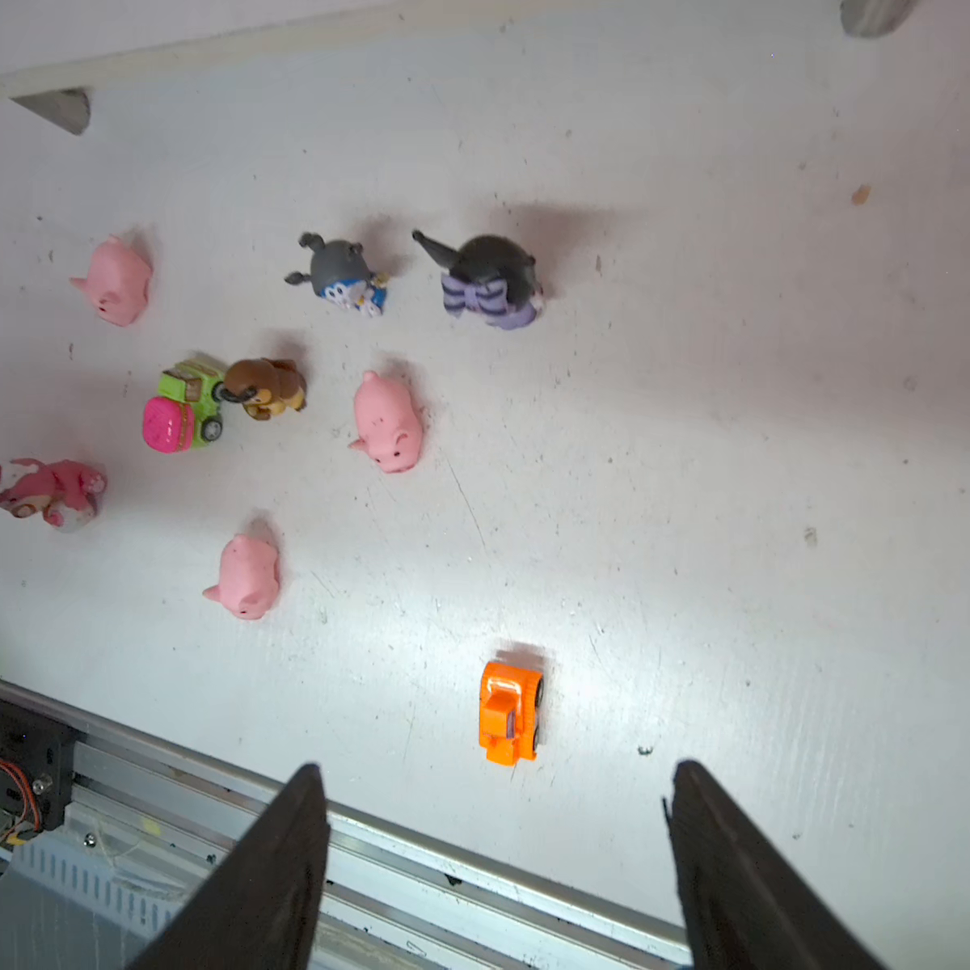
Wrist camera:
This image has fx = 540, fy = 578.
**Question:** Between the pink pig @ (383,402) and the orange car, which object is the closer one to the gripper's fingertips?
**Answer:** The orange car.

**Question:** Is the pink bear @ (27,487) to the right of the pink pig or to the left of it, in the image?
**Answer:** Left.

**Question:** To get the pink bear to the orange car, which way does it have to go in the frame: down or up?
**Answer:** Down.

